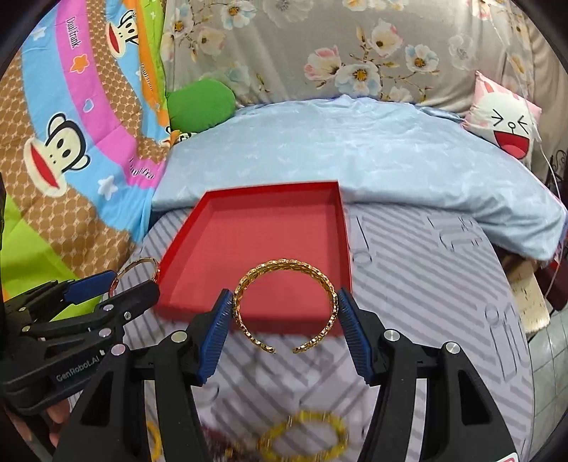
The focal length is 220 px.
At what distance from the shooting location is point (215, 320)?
83 millimetres

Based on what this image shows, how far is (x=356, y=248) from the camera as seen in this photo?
0.297 m

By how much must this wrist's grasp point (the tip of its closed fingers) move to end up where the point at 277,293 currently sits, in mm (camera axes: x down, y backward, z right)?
(30, -135, -10)

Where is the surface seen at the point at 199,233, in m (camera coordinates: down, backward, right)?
(-0.010, -0.363, -0.149)

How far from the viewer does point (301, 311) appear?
9.43 inches

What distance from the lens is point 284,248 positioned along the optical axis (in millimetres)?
319

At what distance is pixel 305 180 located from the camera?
0.393 m

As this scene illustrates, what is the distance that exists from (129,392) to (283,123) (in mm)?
812

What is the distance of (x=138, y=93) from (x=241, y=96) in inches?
22.98

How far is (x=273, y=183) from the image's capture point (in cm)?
40.0

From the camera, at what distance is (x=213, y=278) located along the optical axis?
29.5 centimetres

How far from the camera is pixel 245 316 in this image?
193 millimetres

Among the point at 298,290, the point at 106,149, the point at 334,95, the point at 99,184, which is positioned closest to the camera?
the point at 298,290

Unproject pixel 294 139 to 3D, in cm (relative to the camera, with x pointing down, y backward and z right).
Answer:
(-27.3, -56.1, 2.7)

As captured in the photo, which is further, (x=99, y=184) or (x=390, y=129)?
(x=390, y=129)

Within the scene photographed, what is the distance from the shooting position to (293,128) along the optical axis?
647 millimetres

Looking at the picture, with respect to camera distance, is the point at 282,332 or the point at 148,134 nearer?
the point at 282,332

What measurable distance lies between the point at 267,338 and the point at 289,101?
1059 millimetres

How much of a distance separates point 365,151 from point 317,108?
1.631 feet

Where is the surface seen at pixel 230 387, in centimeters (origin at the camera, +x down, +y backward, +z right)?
(15.2, -18.4, -5.6)

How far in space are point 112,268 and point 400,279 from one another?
50.0 centimetres

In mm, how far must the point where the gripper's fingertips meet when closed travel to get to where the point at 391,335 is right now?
72

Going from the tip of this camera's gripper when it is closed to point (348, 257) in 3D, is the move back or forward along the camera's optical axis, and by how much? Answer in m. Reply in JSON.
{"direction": "forward", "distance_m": 0.095}

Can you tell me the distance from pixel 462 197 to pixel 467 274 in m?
0.173

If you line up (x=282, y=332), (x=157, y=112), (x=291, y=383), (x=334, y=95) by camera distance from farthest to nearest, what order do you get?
1. (x=334, y=95)
2. (x=157, y=112)
3. (x=282, y=332)
4. (x=291, y=383)

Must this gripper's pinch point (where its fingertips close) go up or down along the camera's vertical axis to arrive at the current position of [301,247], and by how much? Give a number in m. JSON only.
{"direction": "up", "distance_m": 0.025}

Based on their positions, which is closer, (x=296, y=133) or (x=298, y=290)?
(x=298, y=290)
